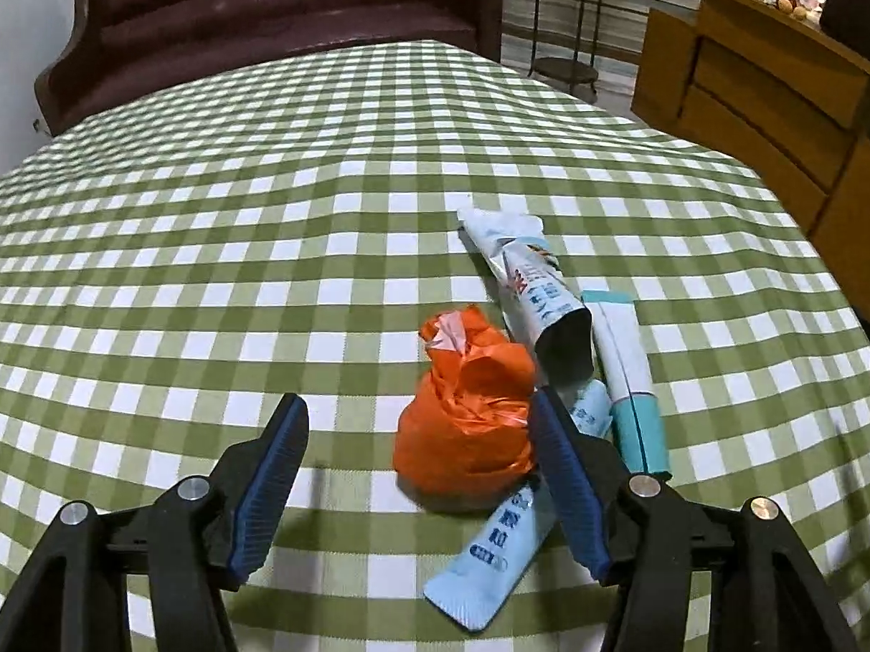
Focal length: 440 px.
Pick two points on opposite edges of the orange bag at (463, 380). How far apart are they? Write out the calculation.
Real size ≈ 5.6 cm
Opposite edges: (463, 494), (464, 310)
Apparent size = √((464 - 463)² + (494 - 310)²) = 184 px
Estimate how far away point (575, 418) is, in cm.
13.0
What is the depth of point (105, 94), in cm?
125.9
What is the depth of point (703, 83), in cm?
114.1
